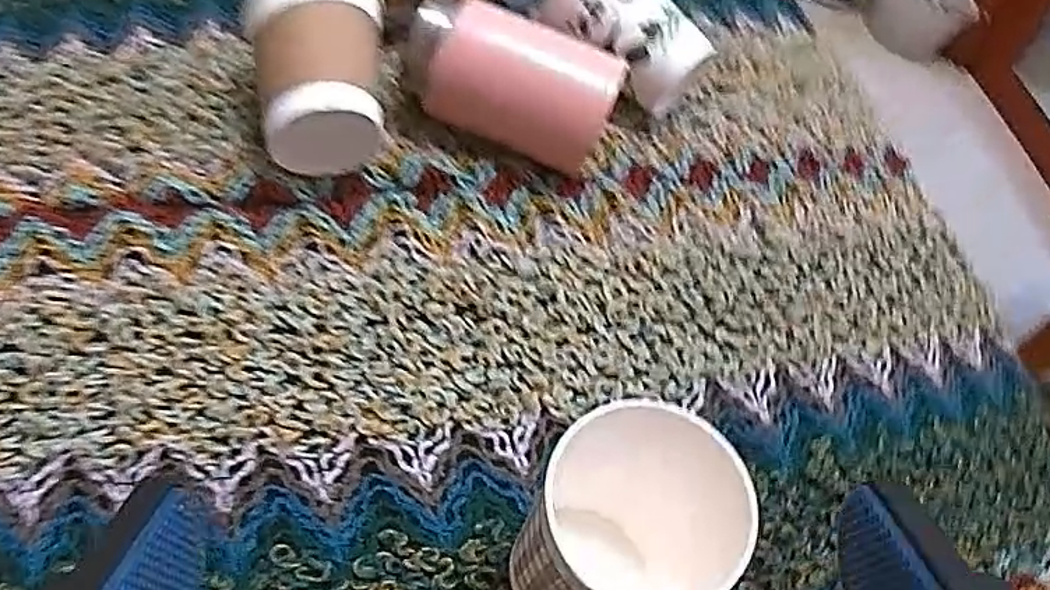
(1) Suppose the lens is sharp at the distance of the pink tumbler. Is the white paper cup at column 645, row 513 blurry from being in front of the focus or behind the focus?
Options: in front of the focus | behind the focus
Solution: in front of the focus
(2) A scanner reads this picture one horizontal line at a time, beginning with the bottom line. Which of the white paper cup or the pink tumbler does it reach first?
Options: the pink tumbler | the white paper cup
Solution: the white paper cup
